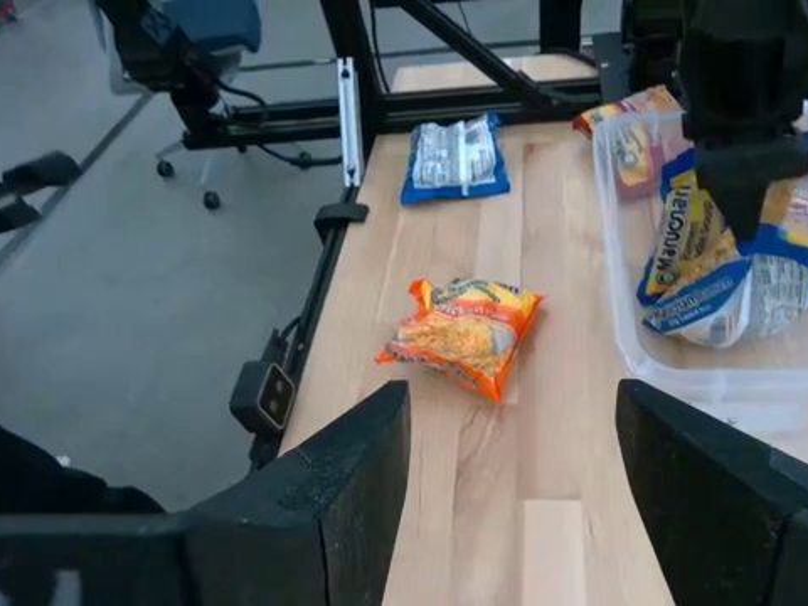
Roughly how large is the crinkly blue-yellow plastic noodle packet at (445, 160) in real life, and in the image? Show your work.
True span ≈ 10.9 cm
Endpoints: (407, 167), (500, 152)
Apparent span = √((500 - 407)² + (167 - 152)²) = 94 px
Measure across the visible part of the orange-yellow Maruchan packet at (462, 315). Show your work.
True span ≈ 8.3 cm
Endpoints: (444, 371), (474, 280)
Apparent span = √((474 - 444)² + (371 - 280)²) = 96 px
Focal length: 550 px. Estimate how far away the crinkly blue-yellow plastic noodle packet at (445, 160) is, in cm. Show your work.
Depth = focal length · true span / apparent span = 550 · 10.9 / 94 = 63.8 cm
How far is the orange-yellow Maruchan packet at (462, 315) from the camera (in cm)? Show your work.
Depth = focal length · true span / apparent span = 550 · 8.3 / 96 = 47.6 cm
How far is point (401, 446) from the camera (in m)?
0.094
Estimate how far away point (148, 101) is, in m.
2.845
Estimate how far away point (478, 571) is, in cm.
37.2
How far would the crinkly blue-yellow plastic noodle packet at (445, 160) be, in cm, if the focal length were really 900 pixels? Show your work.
Depth = focal length · true span / apparent span = 900 · 10.9 / 94 = 104.4 cm
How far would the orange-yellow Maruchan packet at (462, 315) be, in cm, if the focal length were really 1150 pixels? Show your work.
Depth = focal length · true span / apparent span = 1150 · 8.3 / 96 = 99.4 cm
